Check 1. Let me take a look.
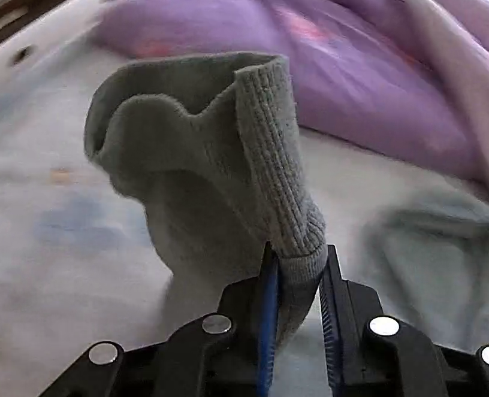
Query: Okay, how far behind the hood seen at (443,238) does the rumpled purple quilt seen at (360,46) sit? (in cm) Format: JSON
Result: {"answer_cm": 14.6}
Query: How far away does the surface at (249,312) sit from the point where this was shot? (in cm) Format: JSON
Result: {"answer_cm": 9.1}
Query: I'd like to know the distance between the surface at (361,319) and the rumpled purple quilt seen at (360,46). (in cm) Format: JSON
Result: {"answer_cm": 67.6}
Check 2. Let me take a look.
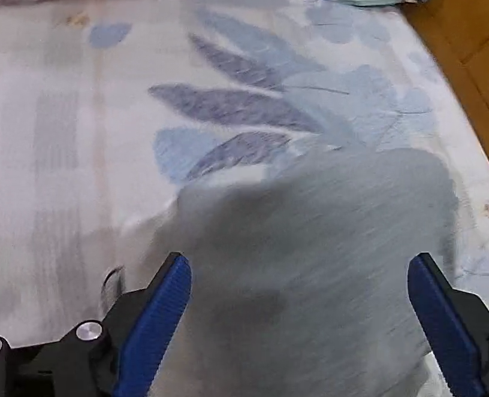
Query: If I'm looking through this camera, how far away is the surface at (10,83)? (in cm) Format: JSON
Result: {"answer_cm": 40.2}
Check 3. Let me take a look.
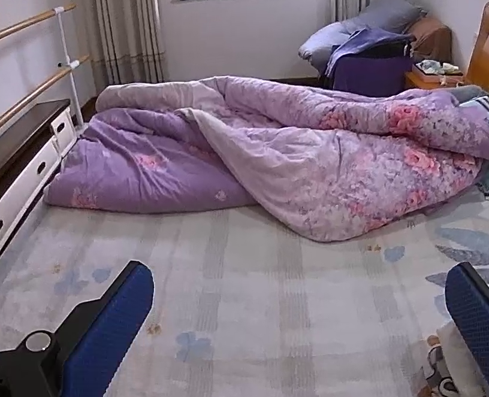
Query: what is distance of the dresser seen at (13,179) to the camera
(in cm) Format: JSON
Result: {"answer_cm": 146.2}
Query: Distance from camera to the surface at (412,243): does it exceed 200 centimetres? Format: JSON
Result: {"answer": false}
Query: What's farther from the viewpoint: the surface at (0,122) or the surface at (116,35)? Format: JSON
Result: {"answer": "surface at (116,35)"}
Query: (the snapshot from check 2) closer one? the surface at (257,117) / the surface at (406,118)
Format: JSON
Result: {"answer": "surface at (257,117)"}
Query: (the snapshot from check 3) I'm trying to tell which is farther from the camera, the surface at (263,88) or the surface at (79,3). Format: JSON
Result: {"answer": "surface at (79,3)"}
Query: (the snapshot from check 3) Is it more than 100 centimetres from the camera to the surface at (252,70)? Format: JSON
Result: {"answer": true}
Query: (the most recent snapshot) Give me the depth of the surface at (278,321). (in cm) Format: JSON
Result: {"answer_cm": 65.5}
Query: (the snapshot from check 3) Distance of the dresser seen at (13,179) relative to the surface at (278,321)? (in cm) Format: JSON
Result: {"answer_cm": 142.6}
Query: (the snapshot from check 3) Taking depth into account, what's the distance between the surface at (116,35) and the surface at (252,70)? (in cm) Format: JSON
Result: {"answer_cm": 108.5}
